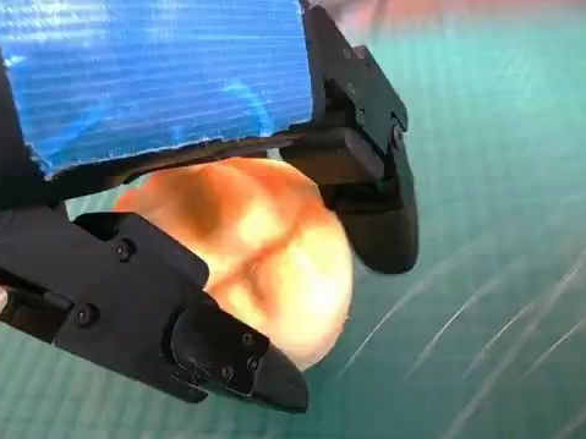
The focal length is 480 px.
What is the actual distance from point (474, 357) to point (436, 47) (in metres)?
0.221

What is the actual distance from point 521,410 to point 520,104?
17.4cm

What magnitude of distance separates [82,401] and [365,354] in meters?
0.115

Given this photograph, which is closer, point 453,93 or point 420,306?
point 420,306

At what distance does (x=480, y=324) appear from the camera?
0.187 meters

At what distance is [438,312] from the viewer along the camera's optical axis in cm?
19.4

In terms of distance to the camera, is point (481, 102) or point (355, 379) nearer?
point (355, 379)

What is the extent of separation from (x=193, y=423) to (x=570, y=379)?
0.139m

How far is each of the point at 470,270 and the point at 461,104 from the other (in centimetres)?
11.6

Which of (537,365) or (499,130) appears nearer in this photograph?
(537,365)

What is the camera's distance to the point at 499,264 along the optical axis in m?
0.203

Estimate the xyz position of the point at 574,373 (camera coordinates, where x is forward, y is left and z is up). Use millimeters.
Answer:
(168, -101, -55)

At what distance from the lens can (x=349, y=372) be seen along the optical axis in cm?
18.4

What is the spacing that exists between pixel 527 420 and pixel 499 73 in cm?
20.7

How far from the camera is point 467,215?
22.3cm

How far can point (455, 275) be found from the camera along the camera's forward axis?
0.203 meters

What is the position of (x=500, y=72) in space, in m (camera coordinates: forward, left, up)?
(0.288, -0.127, 0.090)

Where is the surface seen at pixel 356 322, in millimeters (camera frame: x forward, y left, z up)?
(197, -26, -42)

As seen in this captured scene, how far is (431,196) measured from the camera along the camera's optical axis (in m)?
0.235

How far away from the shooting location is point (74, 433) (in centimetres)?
18.6

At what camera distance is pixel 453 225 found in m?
0.221
